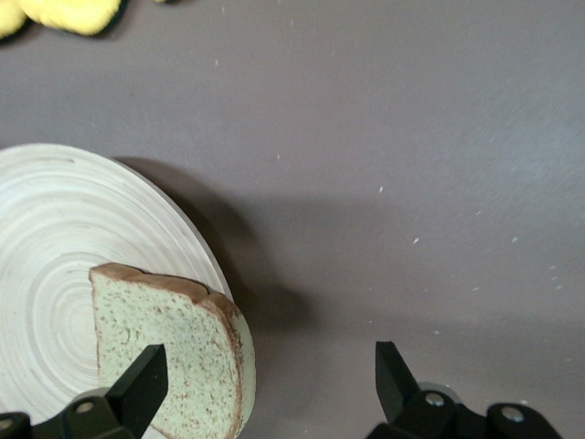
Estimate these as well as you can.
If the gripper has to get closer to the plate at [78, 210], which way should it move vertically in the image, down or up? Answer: Up
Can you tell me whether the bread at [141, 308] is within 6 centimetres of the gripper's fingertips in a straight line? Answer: No
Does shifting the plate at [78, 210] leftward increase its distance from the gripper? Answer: Yes
